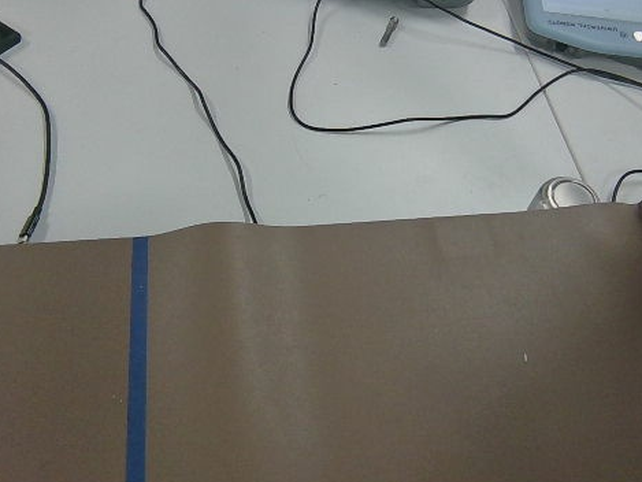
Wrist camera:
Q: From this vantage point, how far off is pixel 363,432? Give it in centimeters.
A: About 37.1 cm.
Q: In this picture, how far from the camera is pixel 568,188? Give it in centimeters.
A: About 55.2 cm.
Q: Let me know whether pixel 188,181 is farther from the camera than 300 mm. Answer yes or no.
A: Yes.
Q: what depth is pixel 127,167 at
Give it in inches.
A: About 23.1 in.
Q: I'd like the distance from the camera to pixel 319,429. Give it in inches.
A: About 14.5 in.
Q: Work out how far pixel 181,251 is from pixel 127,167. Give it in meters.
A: About 0.204 m.
